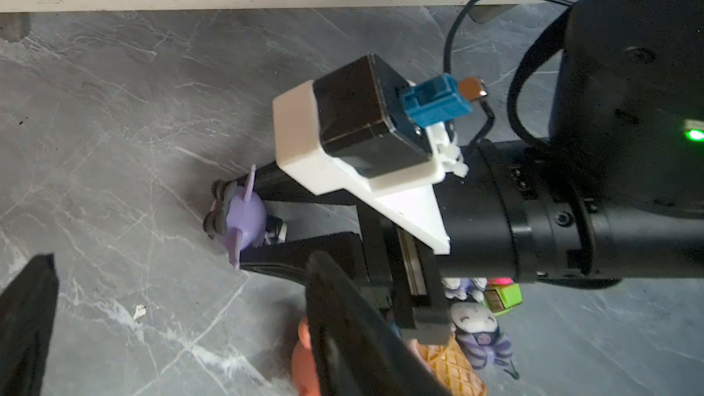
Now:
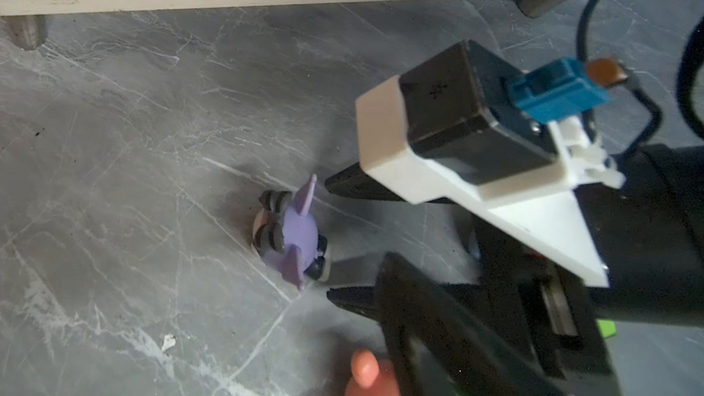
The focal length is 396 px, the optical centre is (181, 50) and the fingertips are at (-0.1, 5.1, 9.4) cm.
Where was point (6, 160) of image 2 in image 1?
out of view
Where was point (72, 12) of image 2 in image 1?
[57, 10]
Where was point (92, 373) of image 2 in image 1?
[70, 339]
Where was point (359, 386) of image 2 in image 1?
[304, 347]
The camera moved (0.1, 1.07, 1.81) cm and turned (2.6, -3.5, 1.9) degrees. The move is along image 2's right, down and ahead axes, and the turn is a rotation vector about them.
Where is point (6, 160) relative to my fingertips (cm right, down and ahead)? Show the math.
Same point in image 1: out of view, so can't triangulate
Depth by eye ≈ 22.3 cm
Right of the camera ≈ -9.9 cm
Down from the camera ≈ 5.8 cm
From the fingertips = (right, down, depth) - fingertips = (-9.9, 5.8, 22.3) - (-0.1, 5.1, 9.4) = (-9.8, 0.7, 12.9) cm
Is that point where the fingertips would close? no
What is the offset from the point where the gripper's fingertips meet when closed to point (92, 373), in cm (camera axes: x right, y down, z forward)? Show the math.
Same point in image 1: (70, 339)
Lens distortion: small
Without the rotation = (70, 339) rotated by (-2.6, 3.5, -1.9) degrees = (102, 366)
Parallax in x = 102 - 92 = 10 px
Pixels from centre = 102 - 181 = -79 px
Depth = (focal length * move right - pixels from centre * move ahead) / parallax = (396 * 0.1 - (-79) * 1.81) / 10 = (39.6 - (-142.99)) / 10 = 182.59 / 10 = 18.3 cm
Right of the camera ≈ -4.1 cm
Down from the camera ≈ 14.0 cm
From the fingertips = (right, down, depth) - fingertips = (-4.1, 14.0, 18.3) - (-0.1, 5.1, 9.4) = (-4.0, 8.9, 8.9) cm
Is that point where the fingertips would close? no
